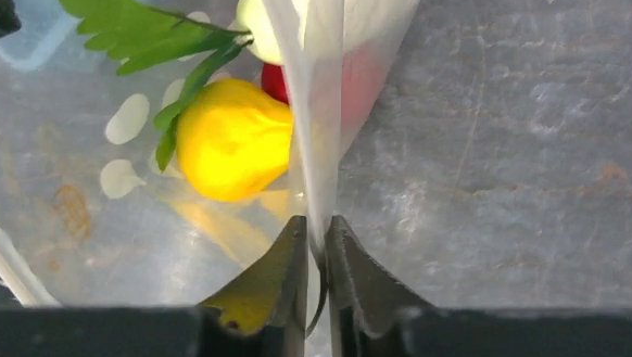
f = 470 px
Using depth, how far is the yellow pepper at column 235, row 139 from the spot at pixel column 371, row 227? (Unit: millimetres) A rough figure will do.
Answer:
158 mm.
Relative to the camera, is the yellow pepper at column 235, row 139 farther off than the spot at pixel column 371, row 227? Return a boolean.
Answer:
False
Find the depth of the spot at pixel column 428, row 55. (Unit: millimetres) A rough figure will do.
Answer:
352 mm.
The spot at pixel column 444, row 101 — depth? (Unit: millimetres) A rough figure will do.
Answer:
353 mm.
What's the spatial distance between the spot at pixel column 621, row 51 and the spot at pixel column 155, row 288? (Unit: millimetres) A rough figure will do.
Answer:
405 mm.
